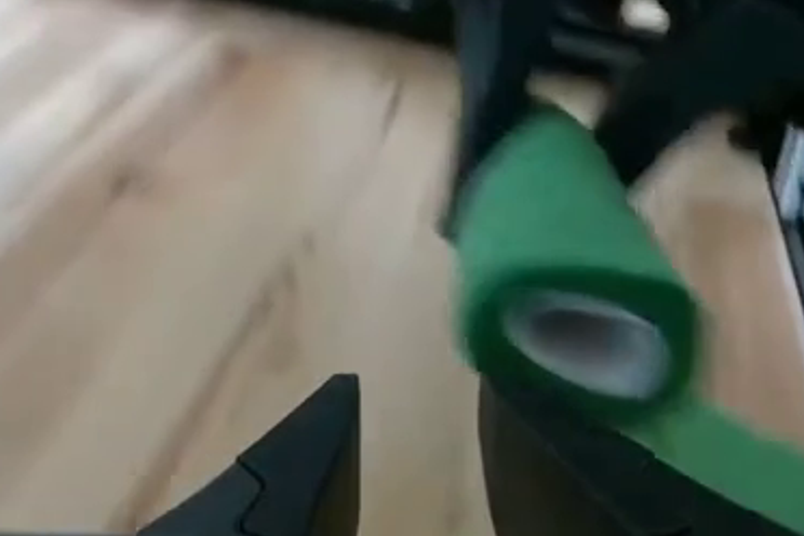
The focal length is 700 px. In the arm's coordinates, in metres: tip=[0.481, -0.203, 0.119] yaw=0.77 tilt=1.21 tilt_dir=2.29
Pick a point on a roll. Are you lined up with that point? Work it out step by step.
Roll: at (578, 277)
Going straight down, the gripper lands: below the image
Offset right in the image ~ 0.023 m
Offset up in the image ~ 0.011 m
Image right, in the arm's axes = (cos(yaw), sin(yaw)) = (cos(0.77), sin(0.77)) = (0.718, 0.696)
Image up, in the arm's axes = (-sin(yaw), cos(yaw)) = (-0.696, 0.718)
Move = offset right * image right + offset up * image up = 0.023 * (0.718, 0.696) + 0.011 * (-0.696, 0.718) = (0.009, 0.024) m
Target = tip + move = (0.481, -0.203) + (0.009, 0.024) = (0.490, -0.179) m
Distance to move = sqrt(0.009**2 + 0.024**2) = 0.026 m
Lined up (within 0.02 m)? 0.026 >= 0.02, so no
